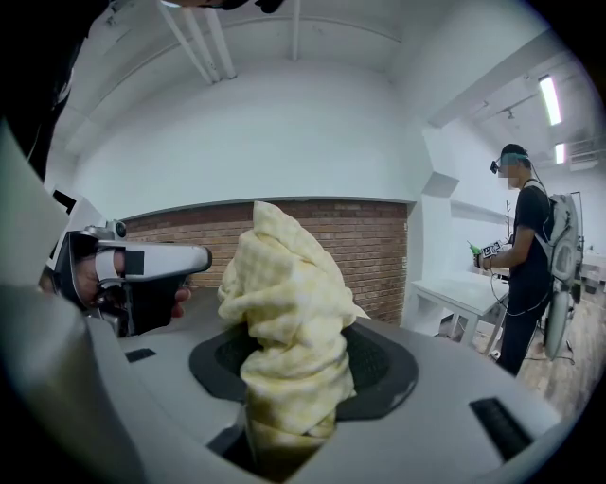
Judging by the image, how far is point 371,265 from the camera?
1.12 m

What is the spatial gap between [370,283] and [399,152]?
3.738 ft

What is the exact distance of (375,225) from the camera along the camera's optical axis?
1.10 meters

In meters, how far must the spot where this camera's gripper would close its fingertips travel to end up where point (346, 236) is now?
1.05

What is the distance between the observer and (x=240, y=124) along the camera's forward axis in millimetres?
858

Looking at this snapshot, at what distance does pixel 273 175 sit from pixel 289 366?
1013mm

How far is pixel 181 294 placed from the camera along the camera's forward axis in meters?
0.12

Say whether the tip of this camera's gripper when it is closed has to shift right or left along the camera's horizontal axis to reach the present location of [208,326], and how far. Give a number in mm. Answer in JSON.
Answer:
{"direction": "left", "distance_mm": 415}

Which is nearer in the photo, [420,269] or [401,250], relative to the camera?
[420,269]

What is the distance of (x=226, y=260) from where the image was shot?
1.03 meters

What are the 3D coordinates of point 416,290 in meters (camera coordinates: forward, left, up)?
(0.878, -0.837, -0.343)

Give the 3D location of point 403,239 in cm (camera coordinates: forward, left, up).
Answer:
(113.0, -89.7, 4.4)

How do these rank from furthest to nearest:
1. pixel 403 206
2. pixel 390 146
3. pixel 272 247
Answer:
pixel 403 206, pixel 390 146, pixel 272 247

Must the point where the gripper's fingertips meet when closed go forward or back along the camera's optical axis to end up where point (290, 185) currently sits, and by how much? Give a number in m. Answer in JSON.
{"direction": "forward", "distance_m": 0.805}

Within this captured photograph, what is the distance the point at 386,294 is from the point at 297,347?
4.519ft

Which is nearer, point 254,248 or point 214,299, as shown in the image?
point 254,248

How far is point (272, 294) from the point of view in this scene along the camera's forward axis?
0.06 m

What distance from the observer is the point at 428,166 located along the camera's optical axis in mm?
792

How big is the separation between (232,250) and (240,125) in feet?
3.19

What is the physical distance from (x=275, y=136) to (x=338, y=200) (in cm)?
67.6

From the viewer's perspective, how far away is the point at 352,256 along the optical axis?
1101 millimetres

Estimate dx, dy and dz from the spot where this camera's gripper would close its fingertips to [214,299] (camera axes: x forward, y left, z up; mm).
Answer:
(708, 568, -302)

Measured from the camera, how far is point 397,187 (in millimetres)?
965

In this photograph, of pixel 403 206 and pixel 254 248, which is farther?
pixel 403 206

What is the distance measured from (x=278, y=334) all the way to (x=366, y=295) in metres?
1.26

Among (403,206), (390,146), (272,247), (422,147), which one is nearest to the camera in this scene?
(272,247)

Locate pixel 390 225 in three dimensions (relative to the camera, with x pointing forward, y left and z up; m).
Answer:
(1.113, -0.746, 0.163)
